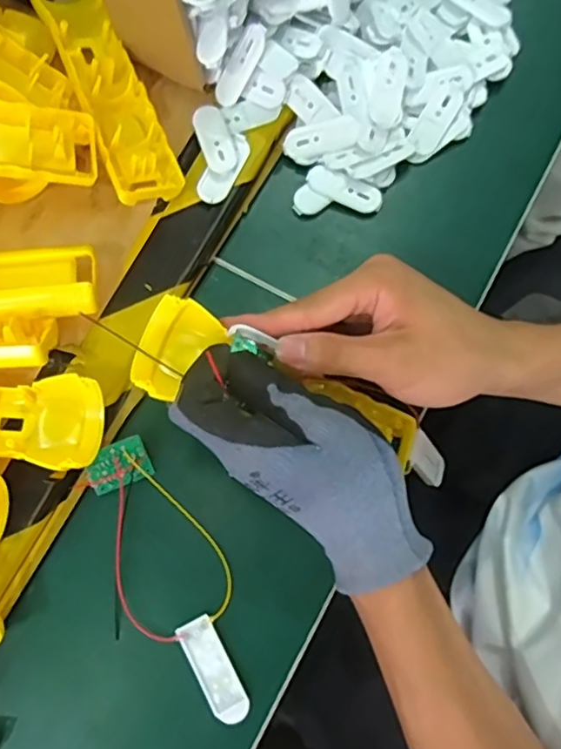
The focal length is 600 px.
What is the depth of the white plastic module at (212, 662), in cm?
33.6
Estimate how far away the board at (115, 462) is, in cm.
34.8
